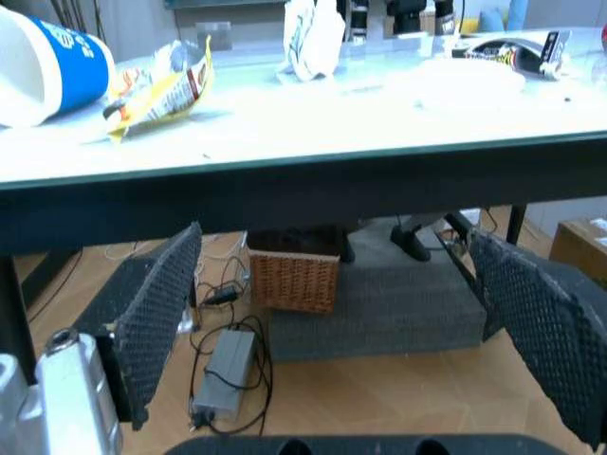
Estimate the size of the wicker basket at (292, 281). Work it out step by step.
True size ≈ 29.1 cm
Edge pixels: (251, 278), (336, 285)
Apparent size = √((336 - 251)² + (285 - 278)²) = 85 px
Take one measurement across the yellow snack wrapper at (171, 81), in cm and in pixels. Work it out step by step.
True size ≈ 8.8 cm
Edge pixels: (107, 106), (211, 66)
Apparent size = √((211 - 107)² + (106 - 66)²) = 111 px
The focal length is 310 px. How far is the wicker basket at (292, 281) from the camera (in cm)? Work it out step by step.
Distance from the camera = focal length · true size / apparent size = 310 · 29.1 / 85 = 106.1 cm
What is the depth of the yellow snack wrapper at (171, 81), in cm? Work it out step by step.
Distance from the camera = focal length · true size / apparent size = 310 · 8.8 / 111 = 24.6 cm
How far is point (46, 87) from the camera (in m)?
0.284
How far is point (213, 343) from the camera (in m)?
1.171
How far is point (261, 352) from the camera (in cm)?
112.5
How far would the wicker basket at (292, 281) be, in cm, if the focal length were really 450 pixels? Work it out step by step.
Distance from the camera = focal length · true size / apparent size = 450 · 29.1 / 85 = 154.1 cm
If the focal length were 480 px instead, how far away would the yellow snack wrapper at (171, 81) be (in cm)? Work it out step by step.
Distance from the camera = focal length · true size / apparent size = 480 · 8.8 / 111 = 38.1 cm
